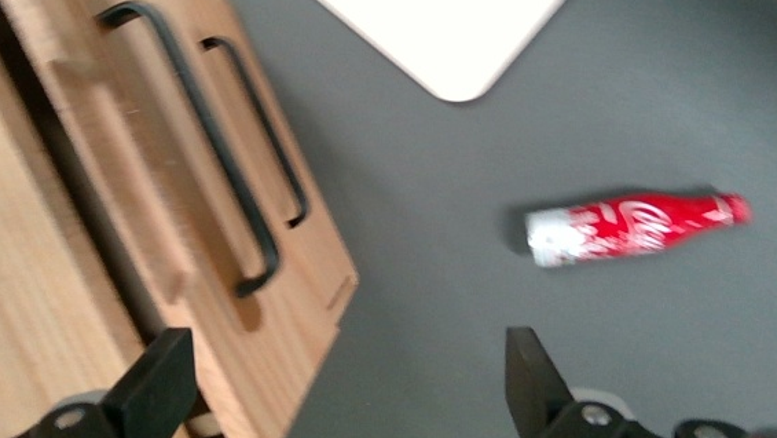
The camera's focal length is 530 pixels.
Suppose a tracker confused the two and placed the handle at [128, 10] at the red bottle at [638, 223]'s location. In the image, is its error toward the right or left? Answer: right
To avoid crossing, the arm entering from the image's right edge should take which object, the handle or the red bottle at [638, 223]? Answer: the red bottle
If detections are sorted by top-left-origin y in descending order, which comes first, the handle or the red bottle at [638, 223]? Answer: the red bottle
